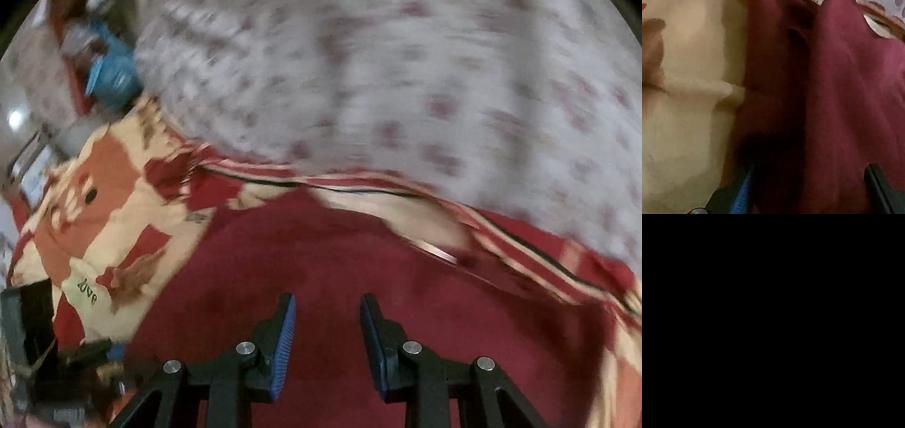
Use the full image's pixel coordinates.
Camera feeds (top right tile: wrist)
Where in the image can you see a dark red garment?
[873,121]

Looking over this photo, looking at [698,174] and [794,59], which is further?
[794,59]

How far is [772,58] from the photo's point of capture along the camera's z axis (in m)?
0.159

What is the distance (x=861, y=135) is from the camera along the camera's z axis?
0.455 feet

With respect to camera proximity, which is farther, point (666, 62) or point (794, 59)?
point (794, 59)

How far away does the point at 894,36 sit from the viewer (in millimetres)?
325

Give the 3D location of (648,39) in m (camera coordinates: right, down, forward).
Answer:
(-0.081, -0.043, 0.139)

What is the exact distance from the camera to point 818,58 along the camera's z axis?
0.475ft

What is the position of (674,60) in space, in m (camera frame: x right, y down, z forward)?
(-0.061, -0.028, 0.139)

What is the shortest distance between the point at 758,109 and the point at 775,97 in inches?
0.48

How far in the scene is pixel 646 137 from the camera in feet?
0.362

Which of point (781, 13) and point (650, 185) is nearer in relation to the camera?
point (650, 185)

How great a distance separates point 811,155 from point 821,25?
98 mm

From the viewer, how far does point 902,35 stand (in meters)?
0.322

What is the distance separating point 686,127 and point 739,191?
5.0 centimetres

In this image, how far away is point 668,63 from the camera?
5.31 inches

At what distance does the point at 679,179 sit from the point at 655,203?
0.058ft

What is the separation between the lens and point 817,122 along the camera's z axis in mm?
122
